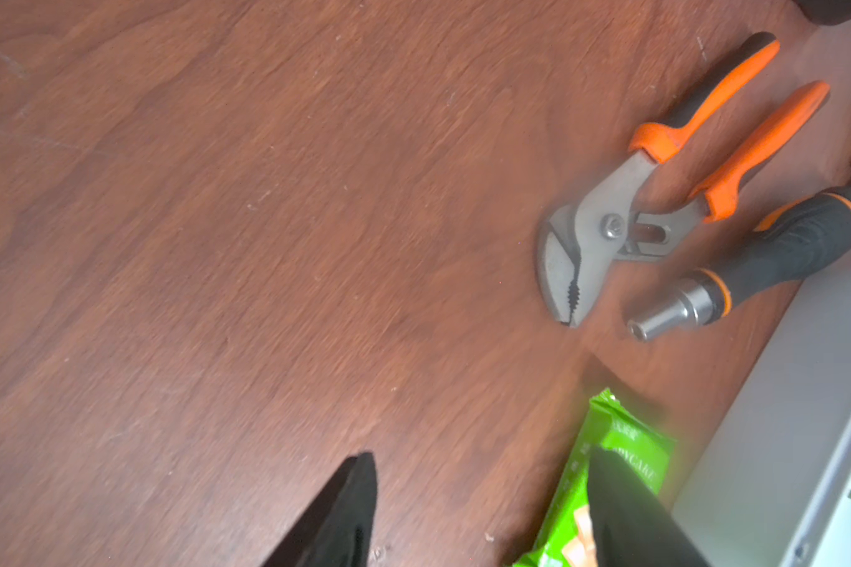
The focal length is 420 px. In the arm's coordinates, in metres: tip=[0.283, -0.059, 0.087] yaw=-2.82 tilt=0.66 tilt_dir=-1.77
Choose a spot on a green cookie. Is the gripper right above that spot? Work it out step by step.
Green cookie: pixel (635, 437)
Spot straight below the gripper: (417, 381)
Error right in the picture ≈ 0.090 m
Error up in the picture ≈ -0.026 m
Picture right, in the arm's axes = (cos(yaw), sin(yaw)) = (cos(-2.82), sin(-2.82)) = (-0.949, -0.316)
Picture up, in the arm's axes = (-sin(yaw), cos(yaw)) = (0.316, -0.949)
Move = error right * picture right + error up * picture up = 0.090 * (-0.949, -0.316) + (-0.026) * (0.316, -0.949) = (-0.094, -0.004) m
Target = tip + move = (0.283, -0.059) + (-0.094, -0.004) = (0.189, -0.063) m
Distance to move = sqrt((-0.094)^2 + (-0.004)^2) = 0.094 m
Lined up (within 0.02 m)? 0.094 >= 0.02, so no
